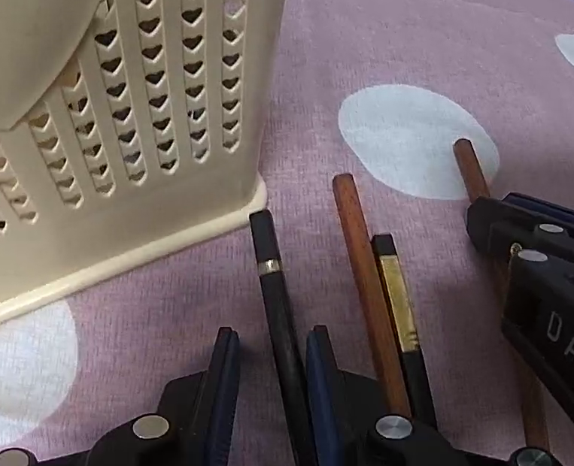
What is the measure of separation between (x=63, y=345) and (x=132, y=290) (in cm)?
2.8

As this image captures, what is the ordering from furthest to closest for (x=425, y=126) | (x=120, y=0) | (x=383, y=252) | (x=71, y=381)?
(x=425, y=126), (x=383, y=252), (x=71, y=381), (x=120, y=0)

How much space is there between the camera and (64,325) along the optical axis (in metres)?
0.126

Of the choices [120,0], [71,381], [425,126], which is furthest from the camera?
[425,126]

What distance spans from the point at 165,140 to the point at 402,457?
0.277ft

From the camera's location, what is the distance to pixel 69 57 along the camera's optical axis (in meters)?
0.072

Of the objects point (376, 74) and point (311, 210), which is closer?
point (311, 210)

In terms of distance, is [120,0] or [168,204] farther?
[168,204]

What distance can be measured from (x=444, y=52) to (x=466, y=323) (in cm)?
15.4

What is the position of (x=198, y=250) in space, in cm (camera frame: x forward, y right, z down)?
(14.6, -2.8, 0.6)

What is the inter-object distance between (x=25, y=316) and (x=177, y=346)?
50mm

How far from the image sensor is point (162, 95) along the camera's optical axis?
96 mm

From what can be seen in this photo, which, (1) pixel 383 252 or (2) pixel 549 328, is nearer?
(2) pixel 549 328

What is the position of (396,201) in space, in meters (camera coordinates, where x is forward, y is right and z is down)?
(0.163, 0.039, -0.011)

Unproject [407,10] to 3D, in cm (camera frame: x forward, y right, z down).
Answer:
(24.6, 7.3, -13.2)

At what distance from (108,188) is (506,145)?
0.166 m

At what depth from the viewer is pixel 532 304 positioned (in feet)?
0.270

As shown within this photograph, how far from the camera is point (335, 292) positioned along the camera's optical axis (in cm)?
14.1

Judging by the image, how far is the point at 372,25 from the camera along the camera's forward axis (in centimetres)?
23.0

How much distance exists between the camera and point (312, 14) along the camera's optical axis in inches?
9.06

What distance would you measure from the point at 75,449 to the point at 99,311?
0.043m

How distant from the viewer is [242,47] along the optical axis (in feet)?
0.306

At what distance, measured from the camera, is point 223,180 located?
5.09 inches
